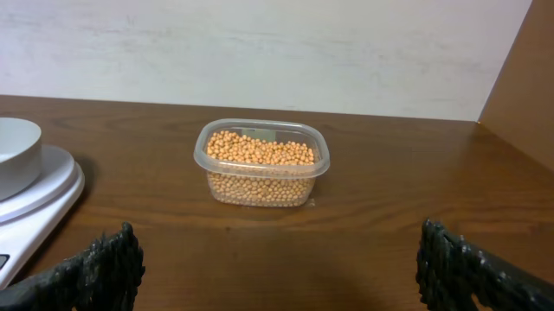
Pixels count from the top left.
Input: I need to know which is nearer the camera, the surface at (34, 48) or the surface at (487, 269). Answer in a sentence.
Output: The nearer one is the surface at (487, 269).
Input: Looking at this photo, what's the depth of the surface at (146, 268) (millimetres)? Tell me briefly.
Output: Estimated at 268mm.
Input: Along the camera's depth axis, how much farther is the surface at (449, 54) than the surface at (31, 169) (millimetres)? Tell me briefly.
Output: Roughly 330mm.
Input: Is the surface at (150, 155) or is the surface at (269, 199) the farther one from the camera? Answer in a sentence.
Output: I'd go with the surface at (150, 155).
